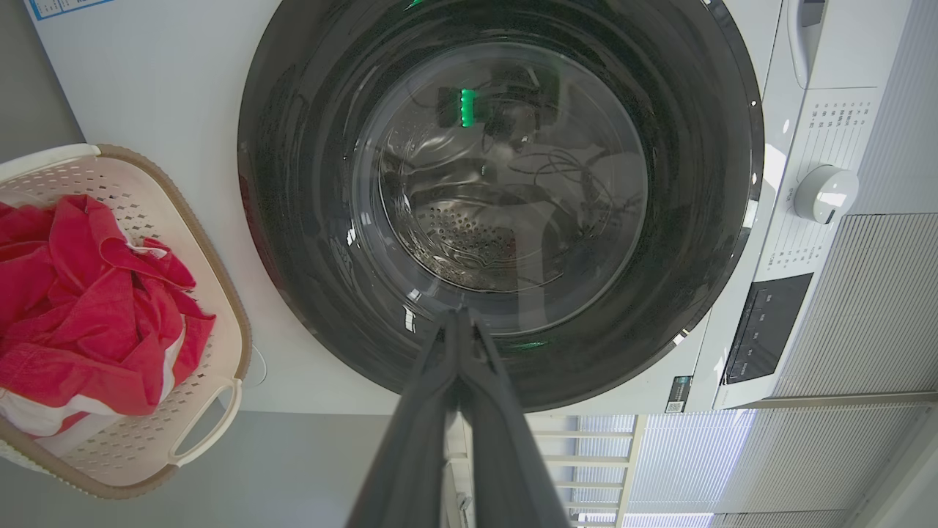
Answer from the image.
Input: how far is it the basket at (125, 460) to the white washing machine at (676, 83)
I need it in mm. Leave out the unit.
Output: 569
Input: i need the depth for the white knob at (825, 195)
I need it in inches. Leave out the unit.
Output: 11.6
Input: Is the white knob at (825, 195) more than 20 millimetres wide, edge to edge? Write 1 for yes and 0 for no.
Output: 1
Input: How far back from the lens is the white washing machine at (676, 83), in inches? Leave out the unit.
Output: 10.4
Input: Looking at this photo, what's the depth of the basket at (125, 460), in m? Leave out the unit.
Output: 0.310
